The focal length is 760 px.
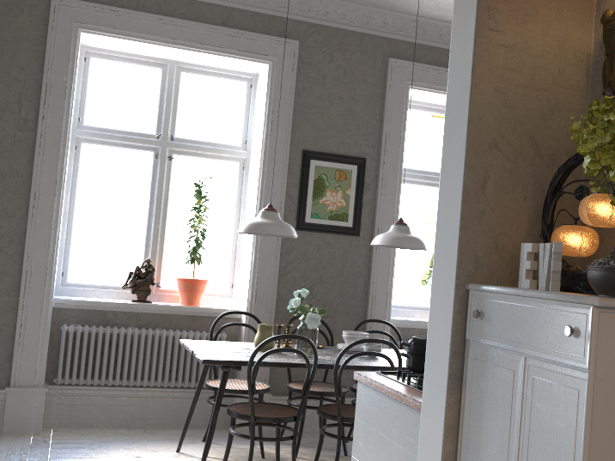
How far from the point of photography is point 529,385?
2062mm

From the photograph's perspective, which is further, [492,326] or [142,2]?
[142,2]

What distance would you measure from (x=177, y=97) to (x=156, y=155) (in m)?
0.49

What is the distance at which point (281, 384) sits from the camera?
5745 millimetres

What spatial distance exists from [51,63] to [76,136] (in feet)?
2.02

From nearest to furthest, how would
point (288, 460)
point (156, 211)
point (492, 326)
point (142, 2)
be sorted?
point (492, 326), point (288, 460), point (142, 2), point (156, 211)

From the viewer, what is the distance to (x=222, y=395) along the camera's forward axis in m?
4.38

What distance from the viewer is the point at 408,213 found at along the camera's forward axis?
10366 millimetres

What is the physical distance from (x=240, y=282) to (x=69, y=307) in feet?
4.16

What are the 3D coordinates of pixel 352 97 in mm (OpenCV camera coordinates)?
(354, -1042, 5934)

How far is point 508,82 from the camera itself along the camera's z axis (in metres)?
2.49

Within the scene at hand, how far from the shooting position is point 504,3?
2.49m

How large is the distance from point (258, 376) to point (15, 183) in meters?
2.17

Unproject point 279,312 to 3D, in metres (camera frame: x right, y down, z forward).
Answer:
(-0.21, 0.61, 5.74)

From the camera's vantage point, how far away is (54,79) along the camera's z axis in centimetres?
528

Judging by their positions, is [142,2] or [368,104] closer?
[142,2]

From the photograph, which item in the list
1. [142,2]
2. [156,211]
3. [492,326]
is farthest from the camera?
[156,211]

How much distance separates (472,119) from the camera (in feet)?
8.05

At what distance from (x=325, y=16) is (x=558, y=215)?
3751mm

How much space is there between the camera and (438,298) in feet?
8.31

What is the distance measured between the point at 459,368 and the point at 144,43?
12.8ft

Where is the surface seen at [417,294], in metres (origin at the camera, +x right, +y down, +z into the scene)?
(1.51, 0.88, 10.39)

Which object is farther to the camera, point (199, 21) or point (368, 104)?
point (368, 104)
